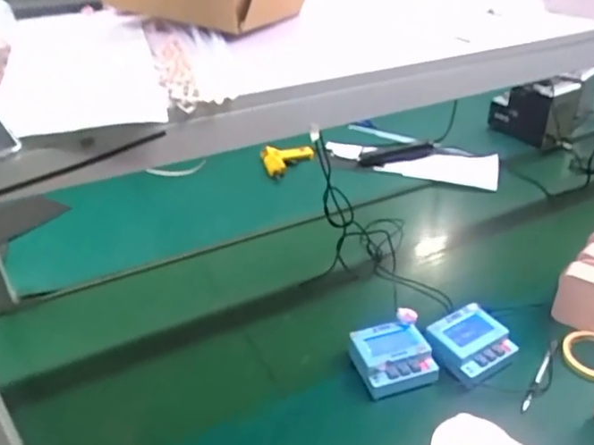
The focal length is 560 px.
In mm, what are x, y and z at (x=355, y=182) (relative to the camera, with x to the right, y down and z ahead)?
(136, -92, 1293)

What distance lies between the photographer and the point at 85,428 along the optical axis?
0.74m

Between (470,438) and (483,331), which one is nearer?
(470,438)

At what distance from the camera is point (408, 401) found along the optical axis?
780 millimetres

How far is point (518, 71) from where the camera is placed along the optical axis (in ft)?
2.23

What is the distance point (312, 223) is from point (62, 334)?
1.680ft

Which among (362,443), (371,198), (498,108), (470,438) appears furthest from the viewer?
(498,108)

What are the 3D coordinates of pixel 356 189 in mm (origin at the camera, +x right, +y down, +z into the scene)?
(137, -75, 1277)

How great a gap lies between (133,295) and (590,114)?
51.43 inches

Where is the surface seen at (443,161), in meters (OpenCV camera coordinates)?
(0.358, -0.150, 1.356)

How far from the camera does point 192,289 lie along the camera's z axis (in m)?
1.08

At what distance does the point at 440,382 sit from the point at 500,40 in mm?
583

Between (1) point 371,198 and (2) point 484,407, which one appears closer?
(2) point 484,407

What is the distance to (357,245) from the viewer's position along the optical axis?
43.22 inches

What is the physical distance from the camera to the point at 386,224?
121.0 cm

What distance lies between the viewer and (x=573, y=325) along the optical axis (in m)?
0.86

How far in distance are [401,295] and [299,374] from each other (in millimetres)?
281

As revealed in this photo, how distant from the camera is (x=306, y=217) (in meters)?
1.18

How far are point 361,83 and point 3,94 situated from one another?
1.525 ft

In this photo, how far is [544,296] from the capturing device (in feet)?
2.98

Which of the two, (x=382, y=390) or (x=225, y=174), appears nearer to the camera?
(x=382, y=390)

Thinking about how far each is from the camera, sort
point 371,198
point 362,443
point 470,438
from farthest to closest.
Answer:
point 371,198 → point 362,443 → point 470,438

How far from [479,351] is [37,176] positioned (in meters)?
0.61
